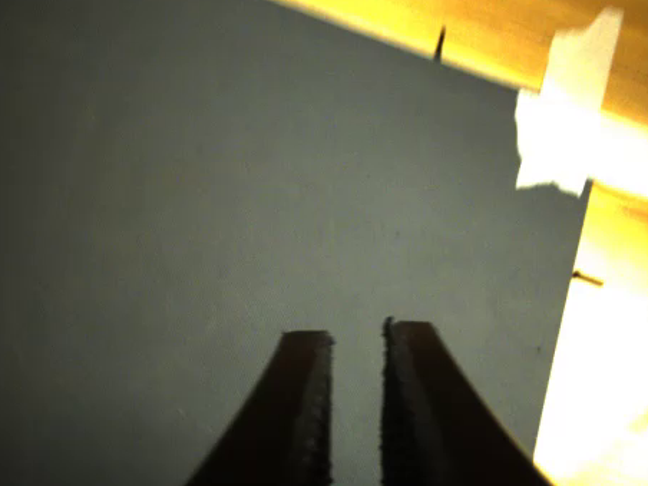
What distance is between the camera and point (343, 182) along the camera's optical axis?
274 millimetres

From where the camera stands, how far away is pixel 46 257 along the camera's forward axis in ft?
0.840

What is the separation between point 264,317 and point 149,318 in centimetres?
3.4

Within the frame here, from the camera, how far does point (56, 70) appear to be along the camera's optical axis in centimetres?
26.5

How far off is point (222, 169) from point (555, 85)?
11.4cm

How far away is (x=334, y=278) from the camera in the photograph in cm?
26.9

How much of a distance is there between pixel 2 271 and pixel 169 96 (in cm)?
7.1

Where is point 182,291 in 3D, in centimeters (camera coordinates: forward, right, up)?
(26.1, -4.2, -1.5)

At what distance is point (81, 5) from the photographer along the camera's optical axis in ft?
0.883

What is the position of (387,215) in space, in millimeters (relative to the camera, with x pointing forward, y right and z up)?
(274, 20, 9)

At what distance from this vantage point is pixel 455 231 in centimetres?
27.6

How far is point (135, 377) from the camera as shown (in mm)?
255

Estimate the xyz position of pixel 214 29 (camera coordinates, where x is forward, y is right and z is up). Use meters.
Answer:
(0.275, -0.034, 0.067)

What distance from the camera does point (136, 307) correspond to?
0.258 m

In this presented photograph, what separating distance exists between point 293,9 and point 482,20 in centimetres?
6.3

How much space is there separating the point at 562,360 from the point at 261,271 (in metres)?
0.100

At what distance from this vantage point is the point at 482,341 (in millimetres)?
272
